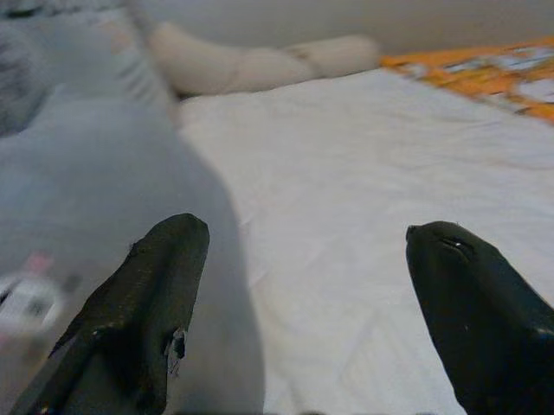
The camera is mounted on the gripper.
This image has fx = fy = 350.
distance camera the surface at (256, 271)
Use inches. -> About 16.1 in from the camera.
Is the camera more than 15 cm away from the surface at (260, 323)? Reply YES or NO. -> YES
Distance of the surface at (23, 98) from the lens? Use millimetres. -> Around 244 mm.
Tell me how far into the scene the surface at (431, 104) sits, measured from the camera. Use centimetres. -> 85.2 cm, roughly.
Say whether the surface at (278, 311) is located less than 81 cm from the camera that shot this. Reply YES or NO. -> YES
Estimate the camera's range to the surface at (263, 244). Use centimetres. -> Looks like 45.2 cm.
